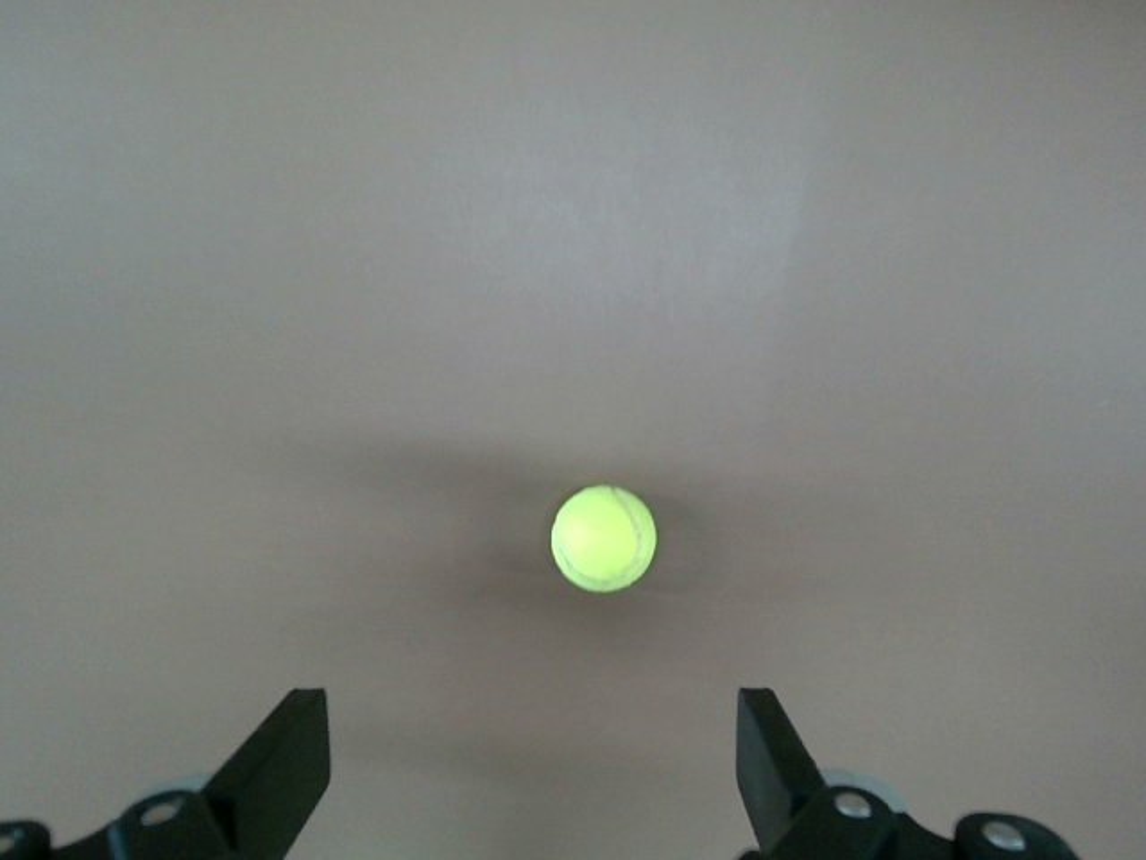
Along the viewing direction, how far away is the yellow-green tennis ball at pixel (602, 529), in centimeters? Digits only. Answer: 42.2
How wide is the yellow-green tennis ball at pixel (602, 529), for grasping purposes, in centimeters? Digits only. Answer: 6.5
